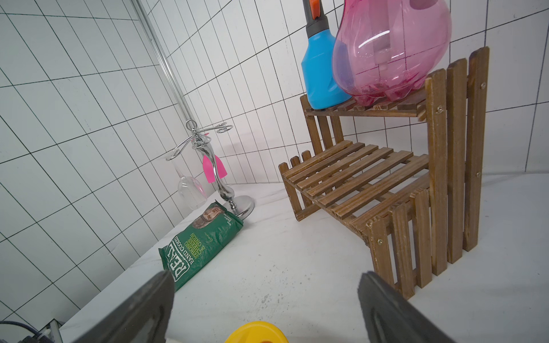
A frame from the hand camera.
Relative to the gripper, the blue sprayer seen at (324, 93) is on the right.
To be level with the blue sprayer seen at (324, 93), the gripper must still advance 343 millimetres.
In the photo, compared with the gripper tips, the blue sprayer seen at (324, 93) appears higher.
